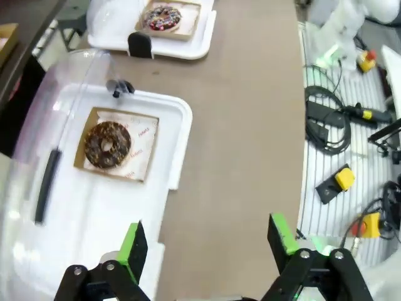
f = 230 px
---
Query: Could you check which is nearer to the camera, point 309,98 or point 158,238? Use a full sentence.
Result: Between point 309,98 and point 158,238, the one more in the foreground is point 158,238.
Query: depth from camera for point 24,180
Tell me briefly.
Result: The camera's distance to point 24,180 comes out to 21.4 cm.
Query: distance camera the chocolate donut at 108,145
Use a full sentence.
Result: The distance from the camera to the chocolate donut at 108,145 is 40.1 cm.
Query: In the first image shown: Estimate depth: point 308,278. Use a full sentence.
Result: From where the picture was taken, point 308,278 is about 9.1 cm away.
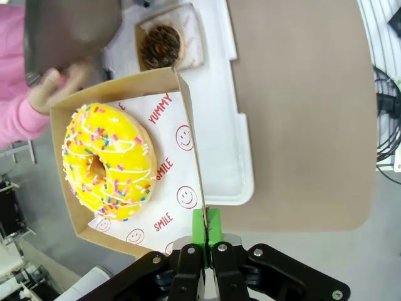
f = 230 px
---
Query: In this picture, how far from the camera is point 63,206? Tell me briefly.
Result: Point 63,206 lies at roughly 242.6 cm from the camera.
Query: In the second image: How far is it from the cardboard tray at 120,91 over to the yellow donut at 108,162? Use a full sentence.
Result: The yellow donut at 108,162 lies at a distance from the cardboard tray at 120,91 of about 5.7 cm.
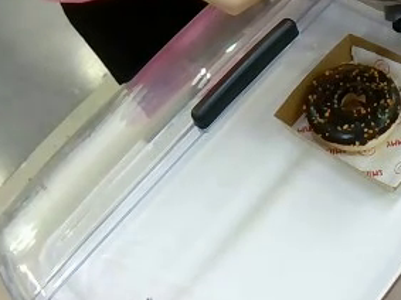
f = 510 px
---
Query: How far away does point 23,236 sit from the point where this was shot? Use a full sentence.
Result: In this image, the depth of point 23,236 is roughly 33.3 cm.
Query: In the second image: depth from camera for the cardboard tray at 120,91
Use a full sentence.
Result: Relative to the camera, the cardboard tray at 120,91 sits at a depth of 16.7 cm.
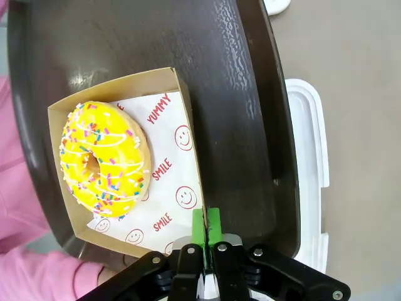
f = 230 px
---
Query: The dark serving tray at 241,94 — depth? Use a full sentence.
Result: The z-distance from the camera to the dark serving tray at 241,94 is 15.7 cm.
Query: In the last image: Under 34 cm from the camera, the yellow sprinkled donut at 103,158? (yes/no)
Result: yes
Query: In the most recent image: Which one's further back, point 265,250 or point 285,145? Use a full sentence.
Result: Out of point 265,250 and point 285,145, the one further from the camera is point 285,145.
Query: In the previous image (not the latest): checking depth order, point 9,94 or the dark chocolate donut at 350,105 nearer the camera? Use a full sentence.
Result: Between point 9,94 and the dark chocolate donut at 350,105, the one that comes first in depth is the dark chocolate donut at 350,105.
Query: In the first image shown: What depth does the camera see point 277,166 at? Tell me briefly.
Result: The camera's distance to point 277,166 comes out to 44.8 cm.
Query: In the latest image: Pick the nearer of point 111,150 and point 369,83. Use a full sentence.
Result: Checking point 111,150 against point 369,83, the one with less depth is point 111,150.
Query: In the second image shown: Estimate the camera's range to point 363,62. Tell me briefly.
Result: The camera is separated from point 363,62 by 30.4 cm.
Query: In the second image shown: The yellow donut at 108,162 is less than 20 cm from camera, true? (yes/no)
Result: yes
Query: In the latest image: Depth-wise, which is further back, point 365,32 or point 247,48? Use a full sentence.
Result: Comparing how far point 365,32 and point 247,48 are from the camera, the farther is point 365,32.
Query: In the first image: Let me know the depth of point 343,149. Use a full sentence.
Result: By my estimate, point 343,149 is 62.3 cm from the camera.
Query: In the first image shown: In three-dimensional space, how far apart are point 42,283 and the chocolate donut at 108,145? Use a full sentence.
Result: A string stretched from point 42,283 to the chocolate donut at 108,145 would measure 32.6 cm.
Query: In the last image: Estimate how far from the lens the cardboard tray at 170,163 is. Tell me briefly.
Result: The depth of the cardboard tray at 170,163 is 16.9 cm.
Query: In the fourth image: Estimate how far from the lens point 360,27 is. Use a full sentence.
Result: From where the picture was taken, point 360,27 is about 27.2 cm away.
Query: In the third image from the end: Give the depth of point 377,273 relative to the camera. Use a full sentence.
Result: By my estimate, point 377,273 is 106.7 cm from the camera.
